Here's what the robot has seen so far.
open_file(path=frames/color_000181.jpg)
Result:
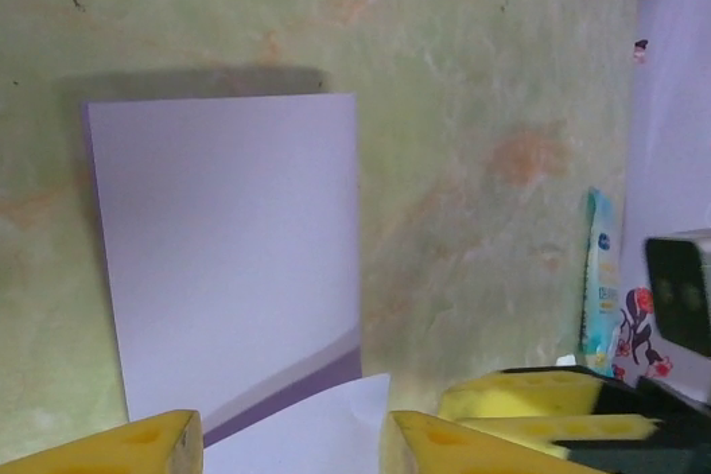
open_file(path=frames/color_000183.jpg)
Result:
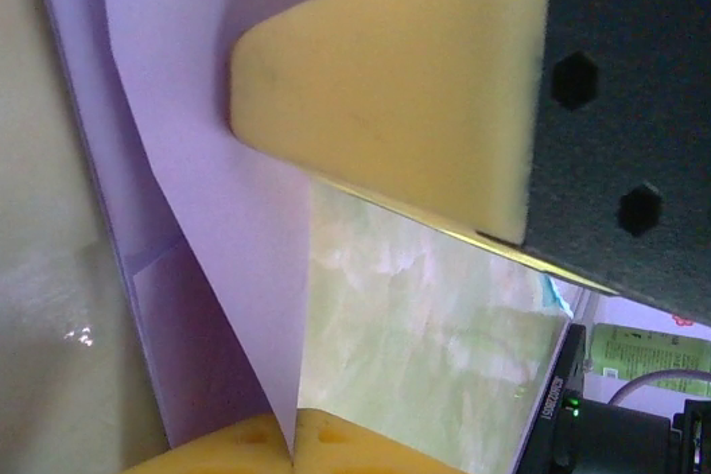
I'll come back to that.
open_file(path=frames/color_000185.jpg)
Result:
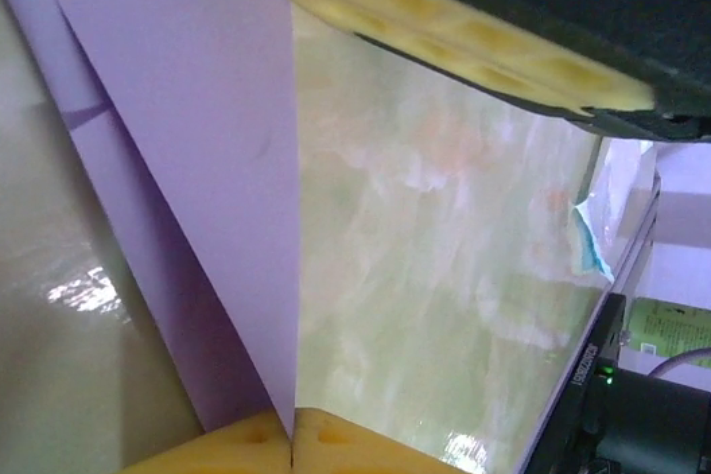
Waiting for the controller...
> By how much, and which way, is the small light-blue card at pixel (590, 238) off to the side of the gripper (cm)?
16.8 centimeters to the right
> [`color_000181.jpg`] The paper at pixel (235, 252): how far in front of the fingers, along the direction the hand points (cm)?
7.5 centimeters
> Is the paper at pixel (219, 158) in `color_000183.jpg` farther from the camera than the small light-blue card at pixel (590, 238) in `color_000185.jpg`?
No
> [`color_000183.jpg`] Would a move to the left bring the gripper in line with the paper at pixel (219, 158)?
Yes
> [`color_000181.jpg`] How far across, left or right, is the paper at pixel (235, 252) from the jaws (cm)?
1.9 centimeters to the left
